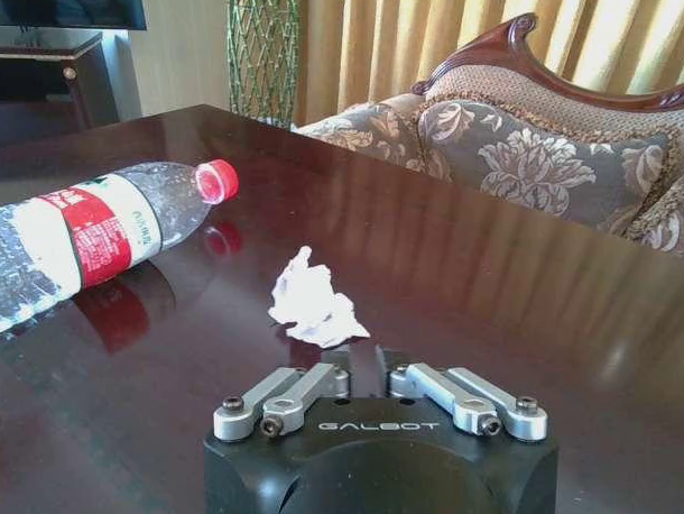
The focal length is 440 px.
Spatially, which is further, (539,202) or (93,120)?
(93,120)

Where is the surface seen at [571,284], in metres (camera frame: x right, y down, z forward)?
(0.167, 0.020, 0.317)

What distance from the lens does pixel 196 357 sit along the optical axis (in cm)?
24.5

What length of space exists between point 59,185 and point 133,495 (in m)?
0.331

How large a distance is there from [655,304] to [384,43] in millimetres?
2205

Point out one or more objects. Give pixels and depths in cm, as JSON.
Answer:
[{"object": "paper scrap", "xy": [315, 304], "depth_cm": 26.8}, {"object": "bottle", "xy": [91, 235], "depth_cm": 25.4}]

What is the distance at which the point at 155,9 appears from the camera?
2.231 m

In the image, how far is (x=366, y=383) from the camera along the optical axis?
0.771 ft

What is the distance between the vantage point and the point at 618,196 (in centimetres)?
115.4

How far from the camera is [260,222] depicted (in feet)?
1.211

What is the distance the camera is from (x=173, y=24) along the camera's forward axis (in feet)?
7.656

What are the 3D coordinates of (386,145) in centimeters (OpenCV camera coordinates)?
(13.5, -33.8, 133.3)

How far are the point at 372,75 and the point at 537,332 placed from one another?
2.256m

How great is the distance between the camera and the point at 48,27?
6.211 feet

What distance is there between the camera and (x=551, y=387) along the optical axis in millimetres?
238

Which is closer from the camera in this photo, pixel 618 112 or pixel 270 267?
pixel 270 267

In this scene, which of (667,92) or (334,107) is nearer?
(667,92)

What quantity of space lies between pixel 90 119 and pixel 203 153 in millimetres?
1887
